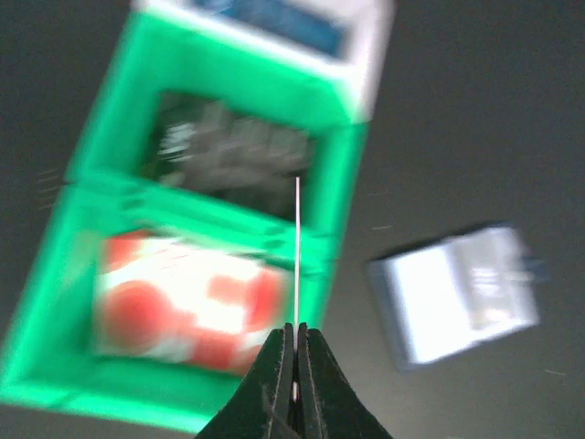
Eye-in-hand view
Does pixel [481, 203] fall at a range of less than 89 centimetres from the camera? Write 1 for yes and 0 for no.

1

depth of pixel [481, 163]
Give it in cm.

37.9 centimetres

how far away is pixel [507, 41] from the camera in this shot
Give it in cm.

41.2 centimetres

